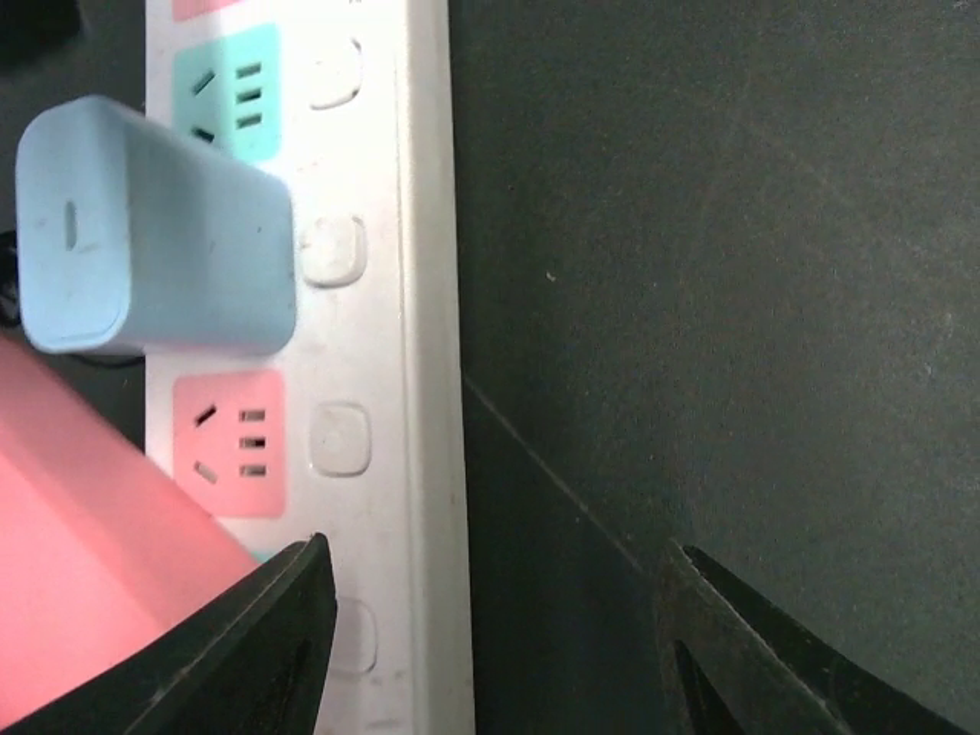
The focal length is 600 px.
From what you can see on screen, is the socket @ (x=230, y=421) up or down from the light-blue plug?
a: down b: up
a: down
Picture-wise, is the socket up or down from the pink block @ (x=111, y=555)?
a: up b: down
a: up
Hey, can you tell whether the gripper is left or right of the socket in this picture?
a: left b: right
b: right
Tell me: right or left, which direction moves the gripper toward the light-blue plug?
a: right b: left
b: left
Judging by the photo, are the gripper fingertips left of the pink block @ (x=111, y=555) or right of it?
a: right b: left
a: right
